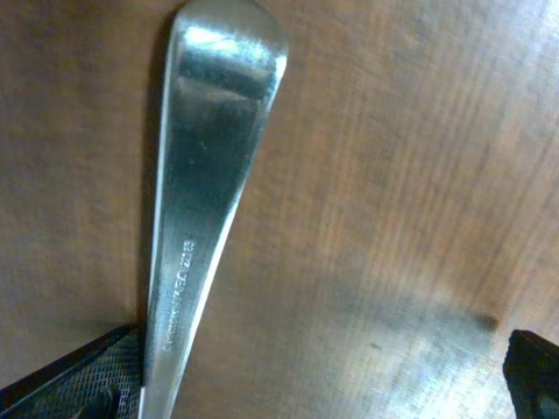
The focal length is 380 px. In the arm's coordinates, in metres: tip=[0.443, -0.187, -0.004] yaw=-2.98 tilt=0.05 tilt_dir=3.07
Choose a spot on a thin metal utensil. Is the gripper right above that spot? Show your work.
Thin metal utensil: pixel (226, 58)
Going straight down, the gripper lands at: (321, 339)
Gap right in the picture ≈ -0.017 m
Gap up in the picture ≈ 0.068 m
Picture right, in the arm's axes = (cos(yaw), sin(yaw)) = (cos(-2.98), sin(-2.98)) = (-0.987, -0.161)
Picture up, in the arm's axes = (-sin(yaw), cos(yaw)) = (0.161, -0.987)
Move = gap right × picture right + gap up × picture up = -0.017 × (-0.987, -0.161) + 0.068 × (0.161, -0.987) = (0.028, -0.064) m
Target = tip + move = (0.443, -0.187) + (0.028, -0.064) = (0.471, -0.251) m
Length of the move = √(0.028² + (-0.064)²) = 0.070 m
Lined up (within 0.02 m)? 0.070 ≥ 0.02, so no
